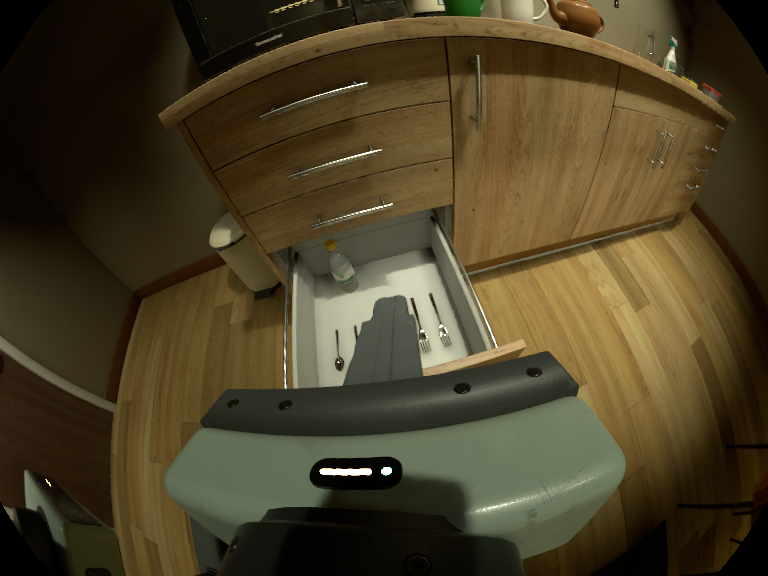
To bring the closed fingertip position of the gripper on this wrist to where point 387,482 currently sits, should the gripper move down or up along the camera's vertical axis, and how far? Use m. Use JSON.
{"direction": "down", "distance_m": 0.019}

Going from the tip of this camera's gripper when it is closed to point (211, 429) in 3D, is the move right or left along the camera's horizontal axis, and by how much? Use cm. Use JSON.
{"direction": "left", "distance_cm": 5.7}

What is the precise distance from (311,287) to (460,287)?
50.4 cm

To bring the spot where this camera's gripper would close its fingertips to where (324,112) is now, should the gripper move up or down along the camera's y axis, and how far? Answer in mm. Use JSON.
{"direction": "up", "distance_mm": 358}

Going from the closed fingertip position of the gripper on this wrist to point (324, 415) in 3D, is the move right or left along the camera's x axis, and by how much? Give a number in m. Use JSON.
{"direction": "left", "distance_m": 0.022}

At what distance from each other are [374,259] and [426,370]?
562mm

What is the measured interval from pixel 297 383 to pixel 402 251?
56.8cm

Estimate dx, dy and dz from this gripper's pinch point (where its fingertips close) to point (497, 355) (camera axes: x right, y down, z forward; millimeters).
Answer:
(196, 103, 247)

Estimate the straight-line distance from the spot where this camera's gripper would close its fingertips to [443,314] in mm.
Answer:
618

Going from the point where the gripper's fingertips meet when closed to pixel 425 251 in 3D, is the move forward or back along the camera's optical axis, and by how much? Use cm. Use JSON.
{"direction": "forward", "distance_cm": 74.2}

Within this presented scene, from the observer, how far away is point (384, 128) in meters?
0.48

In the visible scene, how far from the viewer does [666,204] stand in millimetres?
777

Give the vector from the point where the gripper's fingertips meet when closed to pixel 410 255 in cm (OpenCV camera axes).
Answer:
(8.7, -13.2, 74.4)

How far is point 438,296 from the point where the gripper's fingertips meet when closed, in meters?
0.65

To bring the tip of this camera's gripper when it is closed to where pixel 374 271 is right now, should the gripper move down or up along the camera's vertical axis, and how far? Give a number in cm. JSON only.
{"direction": "up", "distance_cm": 7.4}

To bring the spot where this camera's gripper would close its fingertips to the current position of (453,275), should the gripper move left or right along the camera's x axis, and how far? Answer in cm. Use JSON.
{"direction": "right", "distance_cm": 18.6}

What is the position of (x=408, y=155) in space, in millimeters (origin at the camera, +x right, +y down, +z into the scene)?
(55, -296, 539)

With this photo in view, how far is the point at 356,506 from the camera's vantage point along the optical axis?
0.117 feet

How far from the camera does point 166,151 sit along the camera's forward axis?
31.13 inches

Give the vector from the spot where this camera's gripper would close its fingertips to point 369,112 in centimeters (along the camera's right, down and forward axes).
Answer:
(-3.5, -36.5, 26.0)
